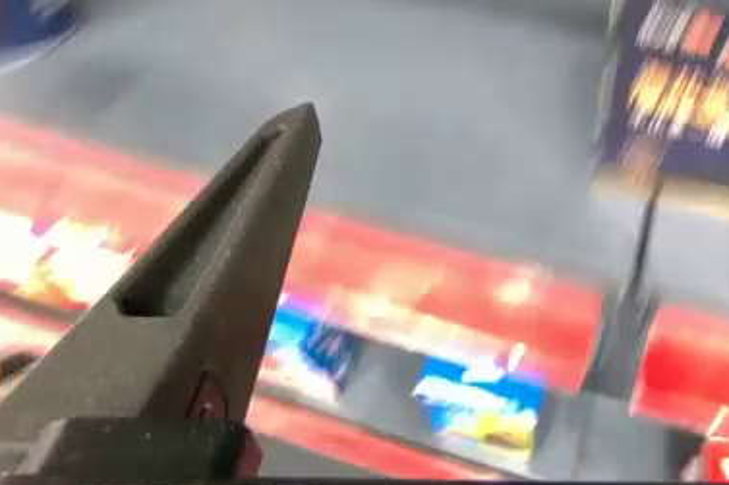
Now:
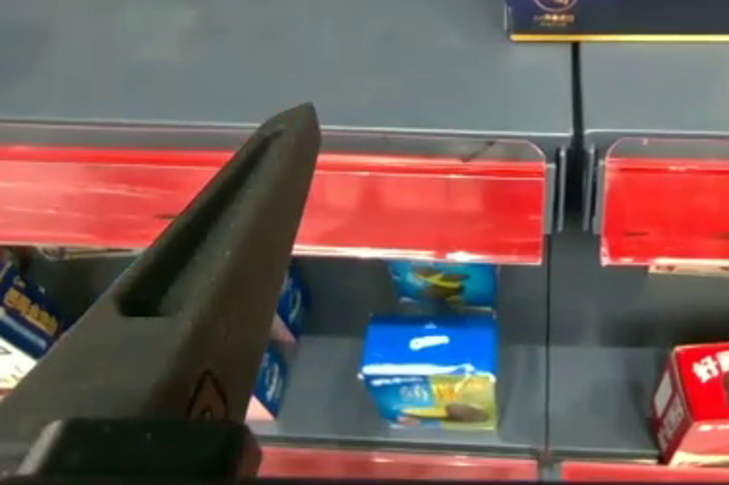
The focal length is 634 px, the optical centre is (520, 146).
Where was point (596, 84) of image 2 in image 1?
[662, 242]
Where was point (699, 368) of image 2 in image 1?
[725, 465]
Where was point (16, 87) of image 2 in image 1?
[189, 140]
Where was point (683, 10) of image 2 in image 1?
out of view
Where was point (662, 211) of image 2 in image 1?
[695, 376]
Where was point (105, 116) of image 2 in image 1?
hidden
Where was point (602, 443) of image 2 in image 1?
out of view
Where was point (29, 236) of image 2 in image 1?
hidden
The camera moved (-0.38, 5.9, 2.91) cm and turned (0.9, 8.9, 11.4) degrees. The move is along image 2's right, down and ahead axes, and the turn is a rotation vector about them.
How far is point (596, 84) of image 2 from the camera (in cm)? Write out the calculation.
Match in image 1: (662, 242)
Lens distortion: small
Corrected for the turn = (662, 242) rotated by (-0.9, -8.9, -11.4) degrees = (579, 230)
Disparity in y = 230 - 84 = 146 px
Pixels from centre = 230 - 146 = 84 px
Depth = (focal length · move down - pixels from centre · move ahead) / disparity = (634 · 5.9 - 84 · 2.91) / 146 = (3740.6 - 244.44) / 146 = 3496.16 / 146 = 23.9 cm
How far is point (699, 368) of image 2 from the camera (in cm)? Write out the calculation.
Match in image 1: (725, 465)
Lens distortion: small
Corrected for the turn = (725, 465) rotated by (-0.9, -8.9, -11.4) degrees = (679, 427)
Disparity in y = 427 - 368 = 59 px
Pixels from centre = 427 - 146 = 281 px
Depth = (focal length · move down - pixels from centre · move ahead) / disparity = (634 · 5.9 - 281 · 2.91) / 59 = (3740.6 - 817.71) / 59 = 2922.89 / 59 = 49.5 cm
